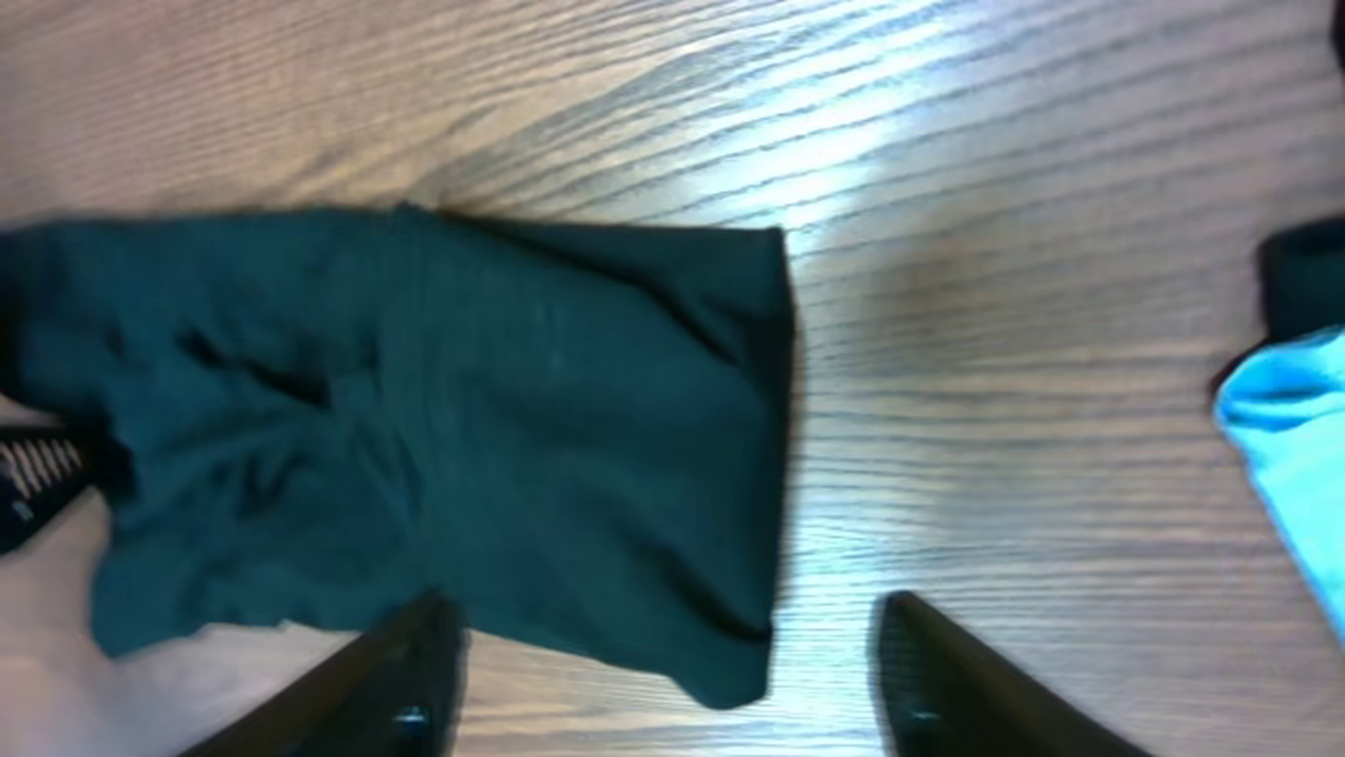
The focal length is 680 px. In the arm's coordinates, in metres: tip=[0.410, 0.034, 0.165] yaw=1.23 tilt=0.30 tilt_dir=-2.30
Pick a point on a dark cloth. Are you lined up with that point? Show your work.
Dark cloth: at (423, 400)
Spot straight below the gripper: (799, 331)
Error right in the image ~ -0.163 m
Error up in the image ~ -0.043 m
Image right, in the arm's axes = (cos(yaw), sin(yaw)) = (cos(1.23), sin(1.23)) = (0.334, 0.942)
Image up, in the arm's axes = (-sin(yaw), cos(yaw)) = (-0.942, 0.334)
Move = error right * image right + error up * image up = -0.163 * (0.334, 0.942) + (-0.043) * (-0.942, 0.334) = (-0.014, -0.168) m
Target = tip + move = (0.410, 0.034) + (-0.014, -0.168) = (0.396, -0.134) m
Length of the move = sqrt((-0.014)**2 + (-0.168)**2) = 0.169 m
Lined up (within 0.02 m)? 0.169 >= 0.02, so no
